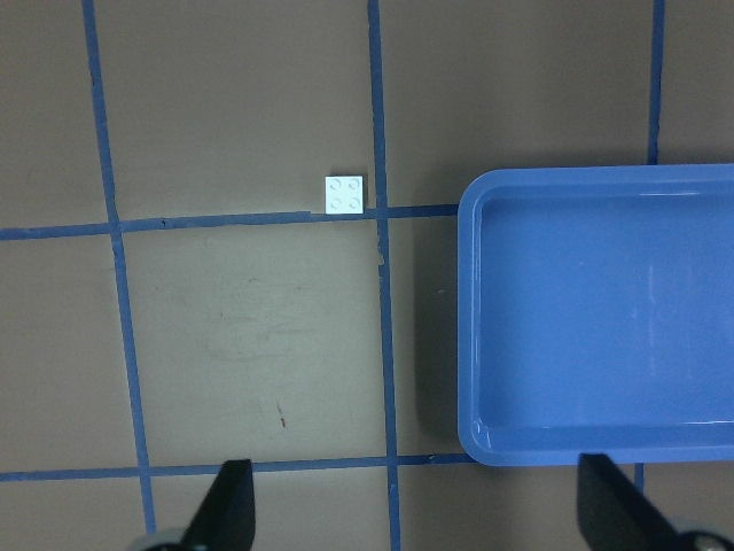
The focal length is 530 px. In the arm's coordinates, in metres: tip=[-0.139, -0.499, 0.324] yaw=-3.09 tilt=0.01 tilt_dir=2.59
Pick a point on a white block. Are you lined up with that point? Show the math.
White block: at (342, 188)
Where the gripper would land: (384, 298)
Error right in the image ≈ -0.035 m
Error up in the image ≈ 0.100 m
Image right, in the arm's axes = (cos(yaw), sin(yaw)) = (cos(-3.09), sin(-3.09)) = (-0.999, -0.052)
Image up, in the arm's axes = (-sin(yaw), cos(yaw)) = (0.052, -0.999)
Move = error right × image right + error up × image up = -0.035 × (-0.999, -0.052) + 0.100 × (0.052, -0.999) = (0.040, -0.098) m
Goal = tip + move = (-0.139, -0.499) + (0.040, -0.098) = (-0.099, -0.597) m
Distance to move = √(0.040² + (-0.098)²) = 0.106 m
Lined up (within 0.02 m)? 0.106 ≥ 0.02, so no
